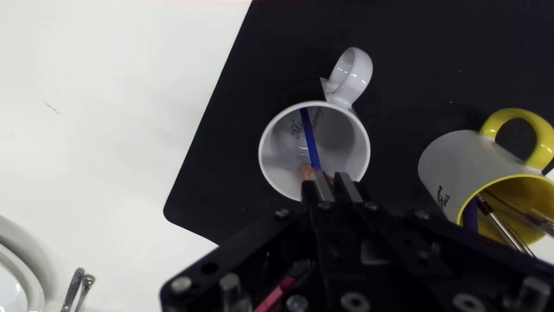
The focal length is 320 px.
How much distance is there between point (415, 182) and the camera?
1.203ft

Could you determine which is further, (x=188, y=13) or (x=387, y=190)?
(x=387, y=190)

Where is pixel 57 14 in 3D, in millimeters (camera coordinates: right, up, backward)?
(-223, 145, -319)

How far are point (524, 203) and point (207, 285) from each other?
313 mm

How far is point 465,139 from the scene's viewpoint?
0.317 m

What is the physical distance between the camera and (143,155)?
0.387 m

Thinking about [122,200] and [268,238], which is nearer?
[268,238]

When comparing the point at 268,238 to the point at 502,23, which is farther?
the point at 502,23

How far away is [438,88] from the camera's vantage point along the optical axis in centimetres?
31.6

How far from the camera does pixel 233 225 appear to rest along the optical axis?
42.1 cm

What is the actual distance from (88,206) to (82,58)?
20.5 cm

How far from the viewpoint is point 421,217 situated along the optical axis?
0.399 feet

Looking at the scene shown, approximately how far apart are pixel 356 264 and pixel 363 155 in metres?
0.163

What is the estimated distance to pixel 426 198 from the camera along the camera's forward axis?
0.376 m

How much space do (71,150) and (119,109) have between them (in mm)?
95

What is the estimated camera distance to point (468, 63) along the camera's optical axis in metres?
0.303

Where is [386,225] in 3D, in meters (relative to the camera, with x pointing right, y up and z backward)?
(0.040, -0.025, -0.115)

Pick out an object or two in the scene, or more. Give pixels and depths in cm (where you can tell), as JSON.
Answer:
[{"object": "black-and-white mug", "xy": [277, 158], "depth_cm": 27.9}, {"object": "orange pen", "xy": [306, 170]}, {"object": "blue pen", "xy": [308, 136]}]
